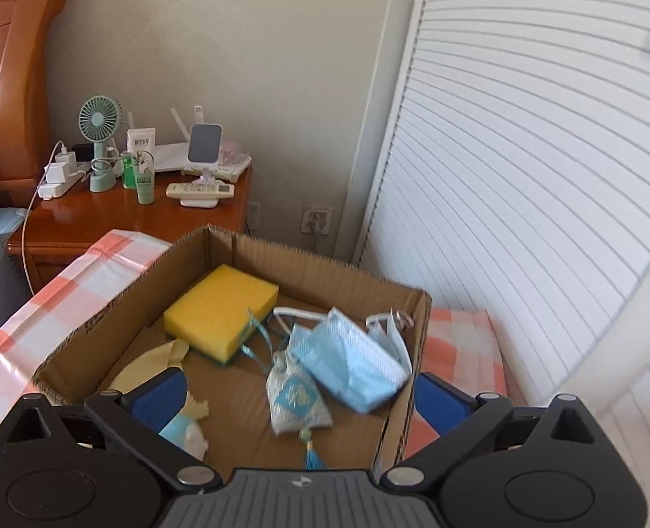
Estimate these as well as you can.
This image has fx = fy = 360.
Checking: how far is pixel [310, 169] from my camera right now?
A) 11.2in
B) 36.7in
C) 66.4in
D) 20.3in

B

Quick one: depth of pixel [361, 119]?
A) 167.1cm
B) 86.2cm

B

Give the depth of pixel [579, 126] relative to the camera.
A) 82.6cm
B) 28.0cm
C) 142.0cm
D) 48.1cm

B

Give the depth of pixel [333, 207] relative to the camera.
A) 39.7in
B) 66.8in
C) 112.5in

A

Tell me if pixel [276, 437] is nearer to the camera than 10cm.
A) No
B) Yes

A

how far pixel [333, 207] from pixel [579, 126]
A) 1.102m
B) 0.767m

B

